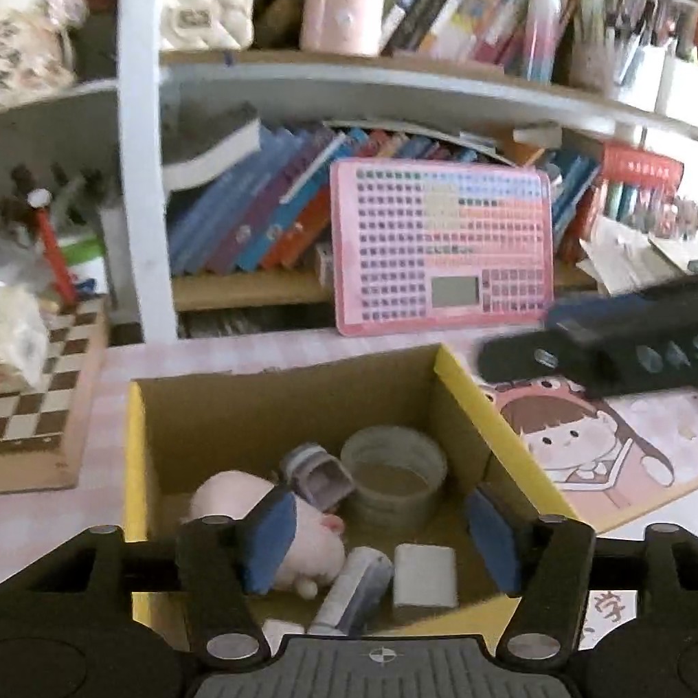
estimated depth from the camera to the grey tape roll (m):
0.411
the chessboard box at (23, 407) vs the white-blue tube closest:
white-blue tube
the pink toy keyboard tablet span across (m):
0.217
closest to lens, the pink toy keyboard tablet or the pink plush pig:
pink plush pig
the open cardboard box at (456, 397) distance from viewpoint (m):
0.382
